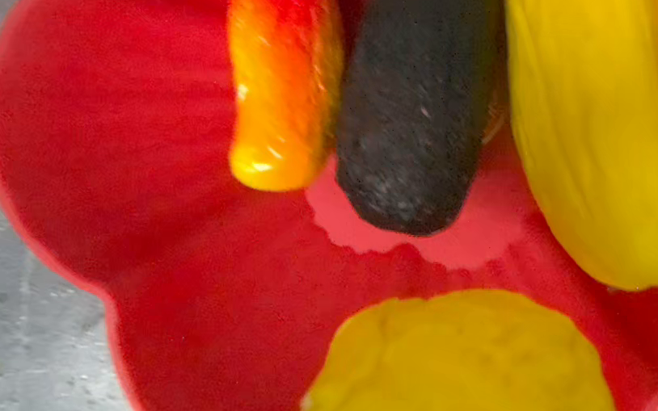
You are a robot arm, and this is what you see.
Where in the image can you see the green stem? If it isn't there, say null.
null
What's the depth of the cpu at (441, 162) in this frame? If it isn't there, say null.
null
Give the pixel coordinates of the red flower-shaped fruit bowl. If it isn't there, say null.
(111, 87)
